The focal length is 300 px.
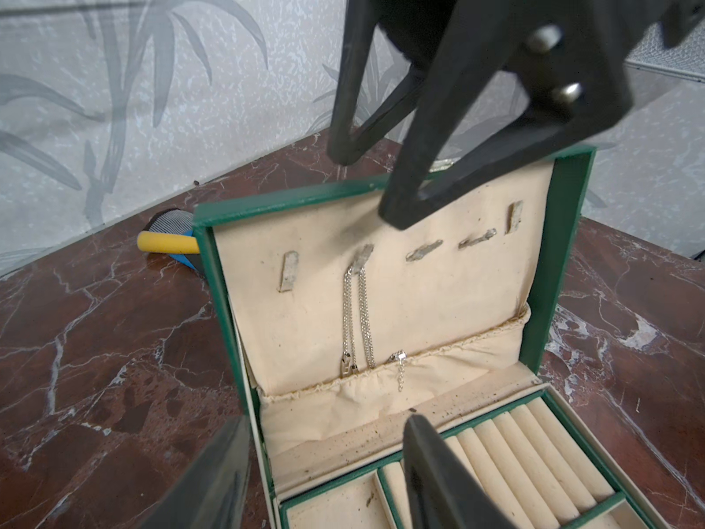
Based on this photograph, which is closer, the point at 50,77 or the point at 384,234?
the point at 384,234

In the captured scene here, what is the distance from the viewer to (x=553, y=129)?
105 mm

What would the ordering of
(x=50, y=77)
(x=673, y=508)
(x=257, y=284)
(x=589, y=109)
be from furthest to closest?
(x=50, y=77)
(x=673, y=508)
(x=257, y=284)
(x=589, y=109)

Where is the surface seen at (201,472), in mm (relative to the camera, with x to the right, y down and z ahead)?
(-36, 46, 67)

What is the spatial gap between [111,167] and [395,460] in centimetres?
50.2

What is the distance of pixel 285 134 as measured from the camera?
655mm

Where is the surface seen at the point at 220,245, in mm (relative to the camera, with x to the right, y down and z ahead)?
(-64, -8, 136)

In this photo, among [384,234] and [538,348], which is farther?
[538,348]

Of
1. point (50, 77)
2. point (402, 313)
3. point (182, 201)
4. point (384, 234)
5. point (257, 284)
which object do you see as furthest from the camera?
point (182, 201)

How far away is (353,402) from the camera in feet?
0.688

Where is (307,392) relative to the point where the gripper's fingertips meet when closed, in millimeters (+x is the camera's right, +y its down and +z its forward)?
(-20, 28, 95)

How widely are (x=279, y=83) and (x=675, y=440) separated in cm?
72.0

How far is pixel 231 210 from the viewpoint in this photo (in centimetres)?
12.9

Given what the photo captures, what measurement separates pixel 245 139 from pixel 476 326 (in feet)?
1.755

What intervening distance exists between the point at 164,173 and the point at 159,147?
0.131 feet

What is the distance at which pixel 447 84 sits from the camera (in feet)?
0.281

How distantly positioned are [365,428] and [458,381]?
8.4 cm

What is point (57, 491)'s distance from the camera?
202mm

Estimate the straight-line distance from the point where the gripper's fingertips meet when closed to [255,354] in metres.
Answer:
0.087

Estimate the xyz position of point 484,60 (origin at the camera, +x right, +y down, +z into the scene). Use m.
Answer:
(0.034, -0.050, 0.081)

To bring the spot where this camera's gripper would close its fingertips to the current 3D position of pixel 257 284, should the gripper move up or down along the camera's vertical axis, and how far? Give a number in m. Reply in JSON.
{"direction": "up", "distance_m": 0.040}

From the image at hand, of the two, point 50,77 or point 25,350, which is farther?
point 50,77

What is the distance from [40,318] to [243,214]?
13.34 inches

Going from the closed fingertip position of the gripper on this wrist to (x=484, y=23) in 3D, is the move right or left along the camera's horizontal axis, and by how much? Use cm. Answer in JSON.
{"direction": "right", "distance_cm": 4.1}

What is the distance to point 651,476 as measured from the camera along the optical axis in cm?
27.8

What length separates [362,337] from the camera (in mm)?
198

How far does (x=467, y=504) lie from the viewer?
6.3cm
